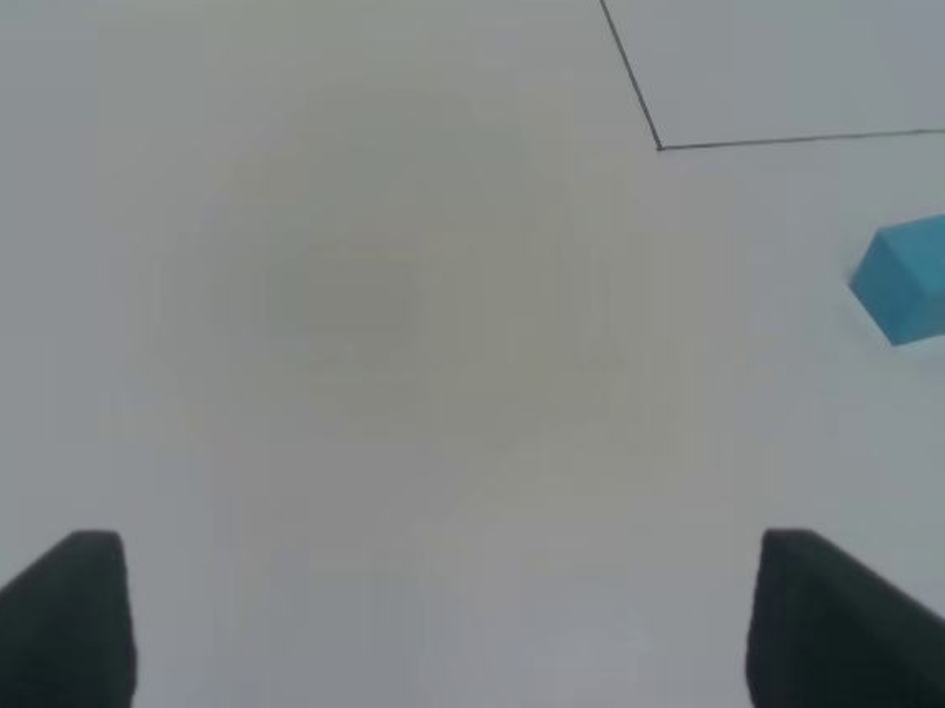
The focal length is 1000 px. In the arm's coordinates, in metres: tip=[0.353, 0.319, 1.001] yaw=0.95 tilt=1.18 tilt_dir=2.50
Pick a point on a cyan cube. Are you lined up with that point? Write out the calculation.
Cyan cube: at (899, 278)
Going straight down, the gripper lands: below the picture
Error right in the picture: about 0.219 m
Error up in the picture: about 0.258 m
Picture right, in the arm's axes = (cos(yaw), sin(yaw)) = (cos(0.95), sin(0.95)) = (0.582, 0.813)
Picture up, in the arm's axes = (-sin(yaw), cos(yaw)) = (-0.813, 0.582)
Move = error right * picture right + error up * picture up = 0.219 * (0.582, 0.813) + 0.258 * (-0.813, 0.582) = (-0.082, 0.328) m
Goal = tip + move = (0.353, 0.319) + (-0.082, 0.328) = (0.271, 0.647) m
Distance to move = sqrt((-0.082)^2 + 0.328^2) = 0.338 m
Lined up (within 0.02 m)? 0.338 >= 0.02, so no
